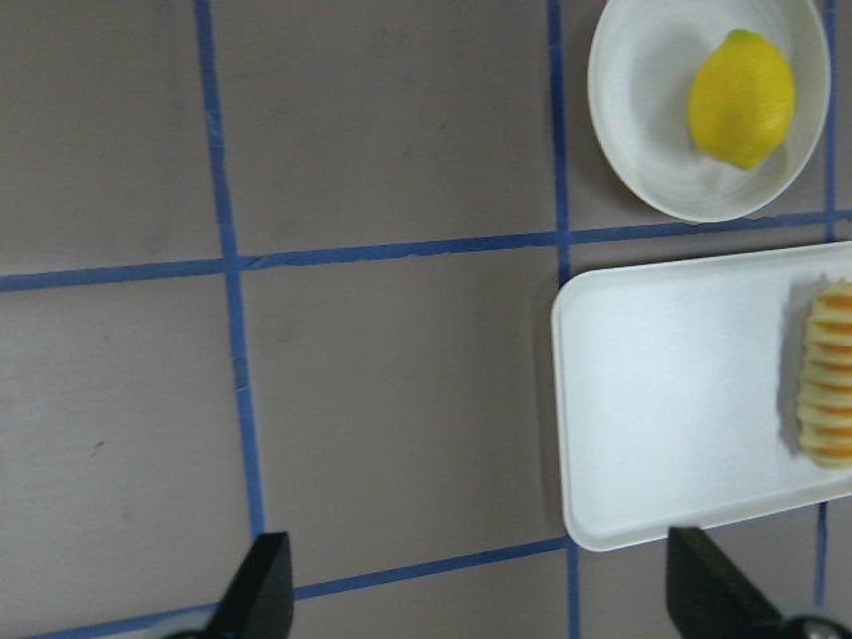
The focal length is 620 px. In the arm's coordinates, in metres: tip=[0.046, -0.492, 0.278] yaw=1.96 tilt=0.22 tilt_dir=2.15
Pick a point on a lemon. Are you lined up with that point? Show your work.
Lemon: pixel (740, 109)
Going straight down, the gripper lands at: (362, 375)
Gap right in the image ≈ 0.249 m
Gap up in the image ≈ 0.175 m
Image right, in the arm's axes = (cos(yaw), sin(yaw)) = (cos(1.96), sin(1.96)) = (-0.379, 0.925)
Image up, in the arm's axes = (-sin(yaw), cos(yaw)) = (-0.925, -0.379)
Move = gap right × image right + gap up × image up = 0.249 × (-0.379, 0.925) + 0.175 × (-0.925, -0.379) = (-0.256, 0.164) m
Goal = tip + move = (0.046, -0.492) + (-0.256, 0.164) = (-0.210, -0.328) m
Length of the move = √((-0.256)² + 0.164²) = 0.304 m
Lined up (within 0.02 m)? 0.304 ≥ 0.02, so no
